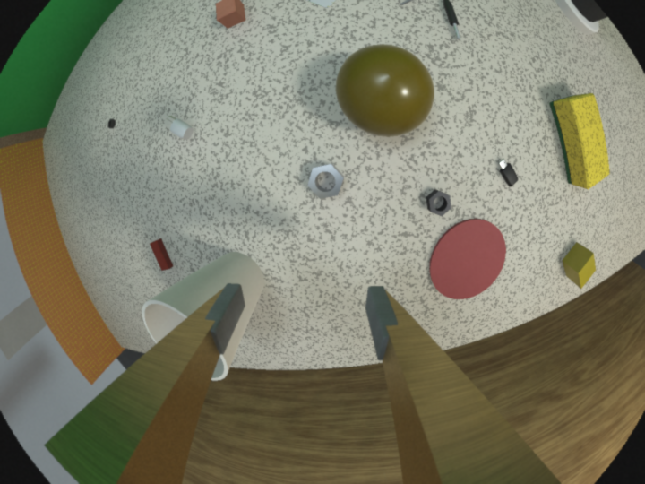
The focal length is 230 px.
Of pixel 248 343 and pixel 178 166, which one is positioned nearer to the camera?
pixel 178 166

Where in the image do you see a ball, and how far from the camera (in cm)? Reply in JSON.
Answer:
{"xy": [384, 90], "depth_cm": 9.9}

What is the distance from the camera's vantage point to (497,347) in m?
0.43

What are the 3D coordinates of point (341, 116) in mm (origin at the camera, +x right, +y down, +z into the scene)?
(16, -102, 165)

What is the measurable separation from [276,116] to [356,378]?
1.990 ft

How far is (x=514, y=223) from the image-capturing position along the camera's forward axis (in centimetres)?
16.9

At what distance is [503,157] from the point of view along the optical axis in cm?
15.0

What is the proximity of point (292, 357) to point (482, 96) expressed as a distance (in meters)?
0.37

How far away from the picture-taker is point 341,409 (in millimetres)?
447

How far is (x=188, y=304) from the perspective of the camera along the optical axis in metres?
0.13

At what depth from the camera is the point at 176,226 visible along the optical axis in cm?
23.1

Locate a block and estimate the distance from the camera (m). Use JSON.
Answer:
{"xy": [161, 254], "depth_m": 0.239}

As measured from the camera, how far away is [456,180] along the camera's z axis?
0.551 feet

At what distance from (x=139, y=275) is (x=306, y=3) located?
0.43 metres

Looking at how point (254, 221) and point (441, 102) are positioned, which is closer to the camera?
point (441, 102)

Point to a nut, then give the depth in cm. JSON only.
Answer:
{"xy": [318, 187], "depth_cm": 18.1}

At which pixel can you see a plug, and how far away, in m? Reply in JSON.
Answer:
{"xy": [508, 173], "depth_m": 0.148}

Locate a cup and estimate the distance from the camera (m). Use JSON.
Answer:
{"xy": [202, 291], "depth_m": 0.149}

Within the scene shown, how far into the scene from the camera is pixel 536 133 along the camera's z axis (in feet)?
0.43

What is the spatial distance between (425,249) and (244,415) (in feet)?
2.09

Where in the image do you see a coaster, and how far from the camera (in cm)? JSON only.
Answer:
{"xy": [468, 259], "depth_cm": 18.8}

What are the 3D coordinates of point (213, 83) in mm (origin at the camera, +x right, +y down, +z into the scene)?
(-106, -154, 165)
